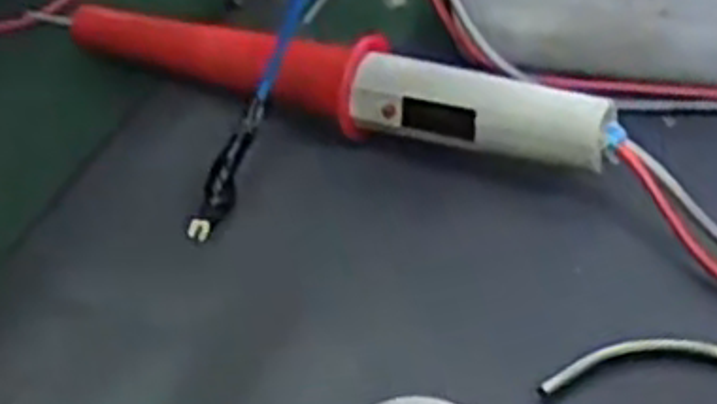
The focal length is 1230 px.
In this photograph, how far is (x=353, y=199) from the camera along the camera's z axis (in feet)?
1.66

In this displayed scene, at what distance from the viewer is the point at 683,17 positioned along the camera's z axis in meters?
0.52

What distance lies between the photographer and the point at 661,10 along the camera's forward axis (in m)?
0.52

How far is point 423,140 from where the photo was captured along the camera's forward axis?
0.50 m

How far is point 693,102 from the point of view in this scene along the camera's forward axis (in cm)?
53.3

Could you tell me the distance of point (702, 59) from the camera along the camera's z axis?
1.735 feet

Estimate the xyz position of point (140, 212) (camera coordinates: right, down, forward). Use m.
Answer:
(-0.085, 0.004, 0.489)

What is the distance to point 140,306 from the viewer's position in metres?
0.45

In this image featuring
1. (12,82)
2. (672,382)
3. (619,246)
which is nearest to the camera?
(672,382)

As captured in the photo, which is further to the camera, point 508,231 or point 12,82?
point 12,82

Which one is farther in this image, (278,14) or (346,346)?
(278,14)

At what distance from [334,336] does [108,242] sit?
0.10m

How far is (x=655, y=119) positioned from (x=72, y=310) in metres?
0.26

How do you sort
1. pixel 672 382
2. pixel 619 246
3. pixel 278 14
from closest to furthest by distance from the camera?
pixel 672 382 → pixel 619 246 → pixel 278 14

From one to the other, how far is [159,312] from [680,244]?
7.69 inches

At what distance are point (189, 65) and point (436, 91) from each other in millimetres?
126

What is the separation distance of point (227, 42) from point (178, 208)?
0.306 feet

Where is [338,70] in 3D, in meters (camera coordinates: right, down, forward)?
(-0.008, -0.053, 0.505)

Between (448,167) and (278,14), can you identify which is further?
(278,14)

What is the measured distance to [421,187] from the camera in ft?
1.64

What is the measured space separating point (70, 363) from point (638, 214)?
21.7 centimetres

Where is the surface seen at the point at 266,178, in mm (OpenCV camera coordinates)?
(-36, -9, 496)

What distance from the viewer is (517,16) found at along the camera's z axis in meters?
0.53
